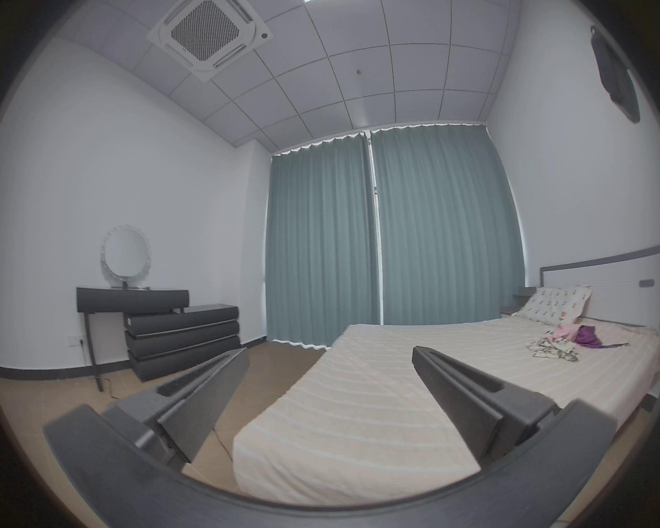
Which is nearer in depth, pixel (344, 361) or pixel (338, 287)? Pixel (344, 361)
Which is nearer in depth, pixel (186, 173) or pixel (426, 150)? Pixel (186, 173)
Compute the depth of pixel (309, 335) in camera coordinates. A rough figure will do. 2.2 m
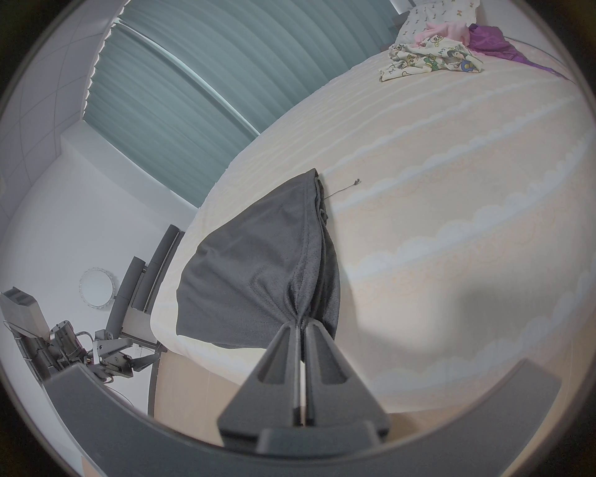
Which is nearer in depth, pixel (163, 140) or pixel (439, 184)? Pixel (439, 184)
Which is nearer in depth, pixel (327, 181) or pixel (238, 129)? Pixel (327, 181)
Compute the depth of pixel (363, 144) in camera coordinates. A rough figure will do. 0.2 m
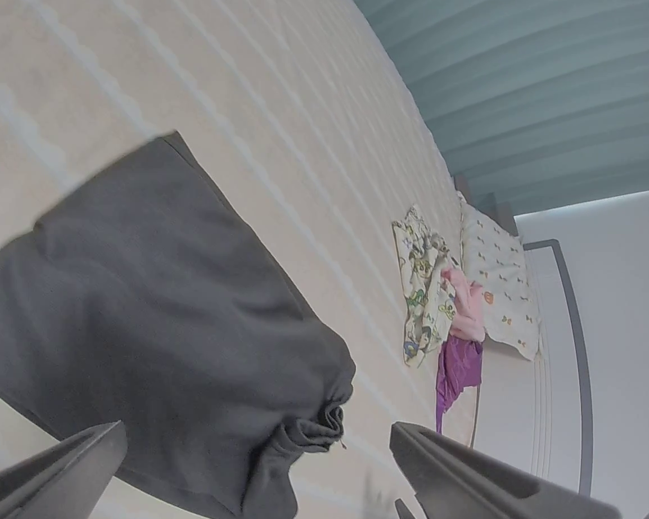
Which is nearer in depth, pixel (488, 388) or pixel (196, 258)? Pixel (196, 258)
Which is nearer in depth, pixel (118, 132) or pixel (329, 207)? Pixel (118, 132)
Compute the depth of pixel (127, 46) in camera coordinates. A rough figure will do. 0.2 m
